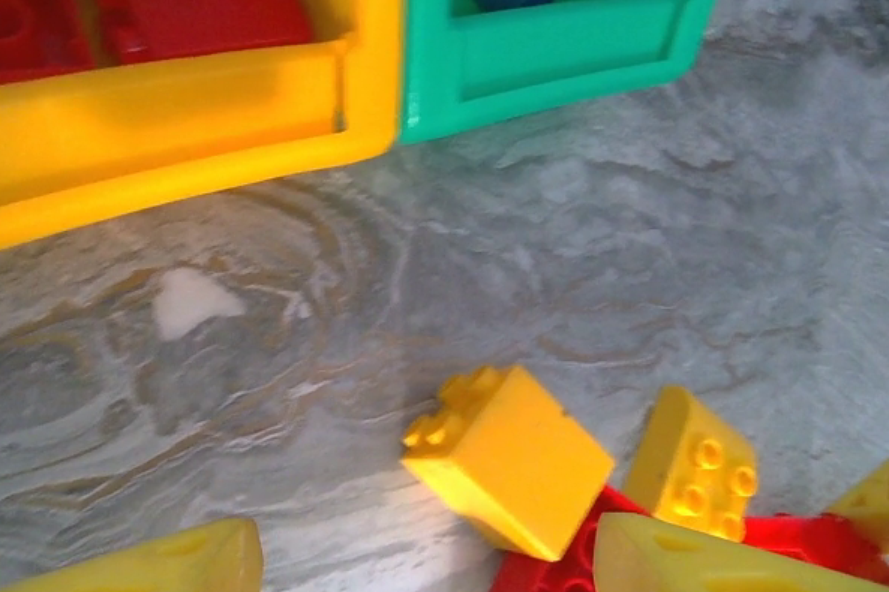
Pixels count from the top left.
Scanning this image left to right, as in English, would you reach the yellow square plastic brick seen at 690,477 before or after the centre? After.
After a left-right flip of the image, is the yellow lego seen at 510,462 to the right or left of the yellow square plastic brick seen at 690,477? Right.
